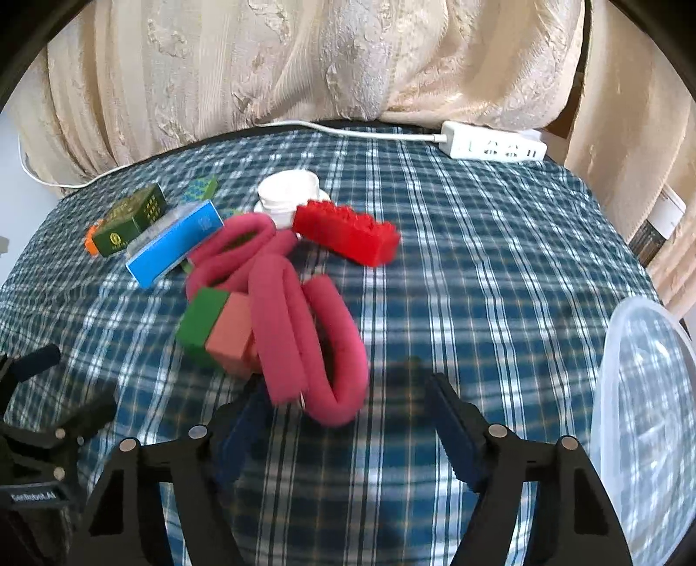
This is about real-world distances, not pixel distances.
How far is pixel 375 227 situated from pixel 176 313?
0.137 m

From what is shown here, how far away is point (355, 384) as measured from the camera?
109 millimetres

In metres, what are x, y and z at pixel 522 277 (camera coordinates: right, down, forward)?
(0.124, -0.021, 0.164)

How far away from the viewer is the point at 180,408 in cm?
11.4

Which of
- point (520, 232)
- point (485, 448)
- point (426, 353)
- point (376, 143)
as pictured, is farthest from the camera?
point (376, 143)

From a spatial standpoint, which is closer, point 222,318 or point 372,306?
point 222,318

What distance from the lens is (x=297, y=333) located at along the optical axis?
0.104 m

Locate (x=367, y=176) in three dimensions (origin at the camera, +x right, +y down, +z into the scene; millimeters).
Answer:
(17, -127, 241)

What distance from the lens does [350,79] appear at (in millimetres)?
255

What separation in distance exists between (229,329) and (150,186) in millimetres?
222

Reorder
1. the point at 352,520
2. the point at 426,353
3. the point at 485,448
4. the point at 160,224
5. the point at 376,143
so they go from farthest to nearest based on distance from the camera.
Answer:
the point at 376,143, the point at 160,224, the point at 426,353, the point at 352,520, the point at 485,448

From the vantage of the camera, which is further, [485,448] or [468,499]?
[468,499]

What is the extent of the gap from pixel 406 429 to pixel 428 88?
42.2 centimetres

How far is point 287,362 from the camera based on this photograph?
93 mm

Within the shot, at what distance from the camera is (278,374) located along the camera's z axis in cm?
9.1

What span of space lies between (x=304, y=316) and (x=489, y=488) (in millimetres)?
90

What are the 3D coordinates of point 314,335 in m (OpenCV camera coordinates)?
(-0.014, 0.012, 0.108)

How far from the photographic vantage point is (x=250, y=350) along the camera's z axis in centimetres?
10.5

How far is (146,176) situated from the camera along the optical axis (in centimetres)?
29.8

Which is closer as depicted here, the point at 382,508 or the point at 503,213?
the point at 382,508

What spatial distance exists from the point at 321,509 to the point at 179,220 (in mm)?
167

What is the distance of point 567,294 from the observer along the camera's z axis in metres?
0.154

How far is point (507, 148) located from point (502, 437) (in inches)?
14.64
